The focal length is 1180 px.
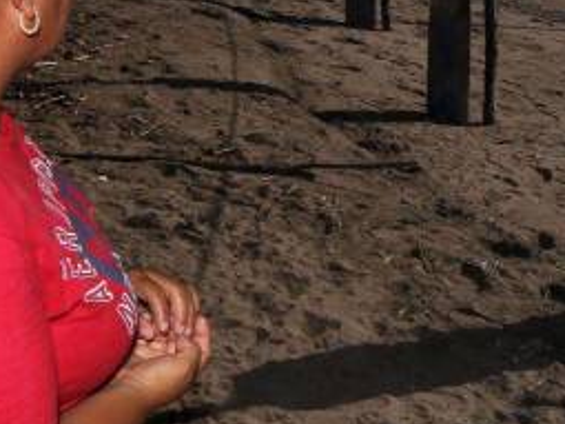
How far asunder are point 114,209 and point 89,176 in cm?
53

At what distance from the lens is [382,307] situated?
5.42 metres

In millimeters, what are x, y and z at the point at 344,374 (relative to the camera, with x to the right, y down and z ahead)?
(255, 662, 4836)

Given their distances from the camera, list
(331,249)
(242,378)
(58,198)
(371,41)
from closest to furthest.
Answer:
1. (58,198)
2. (242,378)
3. (331,249)
4. (371,41)

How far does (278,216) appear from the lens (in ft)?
20.7

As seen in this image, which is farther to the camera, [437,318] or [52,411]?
[437,318]

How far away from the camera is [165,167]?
683cm

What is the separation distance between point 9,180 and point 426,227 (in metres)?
5.15

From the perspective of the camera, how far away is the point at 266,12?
10881 millimetres

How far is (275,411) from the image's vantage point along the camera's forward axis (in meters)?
4.55

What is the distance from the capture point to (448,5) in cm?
818

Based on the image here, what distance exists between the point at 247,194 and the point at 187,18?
389cm

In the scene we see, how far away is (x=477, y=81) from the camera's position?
9746mm

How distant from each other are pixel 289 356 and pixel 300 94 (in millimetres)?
3823

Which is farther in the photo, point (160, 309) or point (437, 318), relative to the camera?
point (437, 318)

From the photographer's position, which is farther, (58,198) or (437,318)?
(437,318)

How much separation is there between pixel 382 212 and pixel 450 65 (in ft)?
6.97

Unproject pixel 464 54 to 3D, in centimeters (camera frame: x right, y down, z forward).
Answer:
(127, -110, 820)

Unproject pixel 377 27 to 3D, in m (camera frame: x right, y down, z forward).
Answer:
(0.89, -1.72, 10.94)

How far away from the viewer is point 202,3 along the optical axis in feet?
35.5

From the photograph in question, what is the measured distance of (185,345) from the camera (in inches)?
65.2

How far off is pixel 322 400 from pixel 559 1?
10.9m

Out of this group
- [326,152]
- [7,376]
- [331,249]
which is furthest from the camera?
[326,152]
